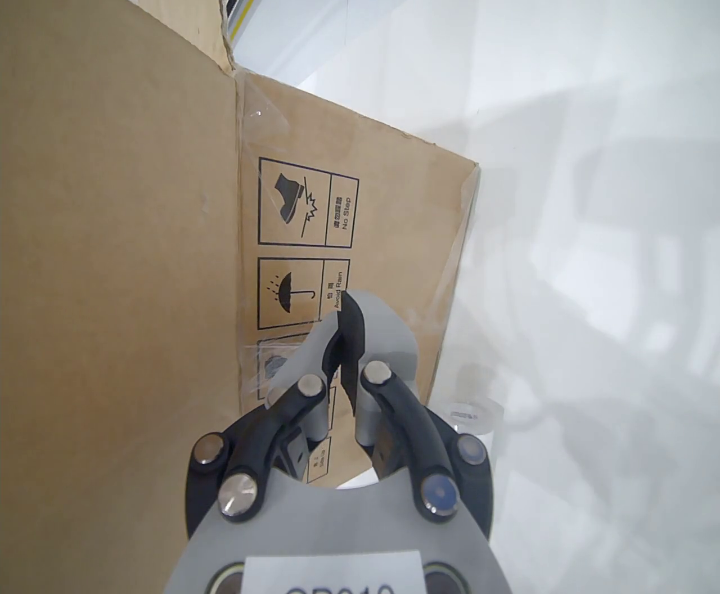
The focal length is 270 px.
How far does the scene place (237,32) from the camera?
2.298 m

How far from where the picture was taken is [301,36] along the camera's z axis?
1.499 metres

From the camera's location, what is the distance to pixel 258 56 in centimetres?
200.3

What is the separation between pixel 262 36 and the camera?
1898 mm

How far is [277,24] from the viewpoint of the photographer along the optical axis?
1705 millimetres

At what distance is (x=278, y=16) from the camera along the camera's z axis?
1.674m
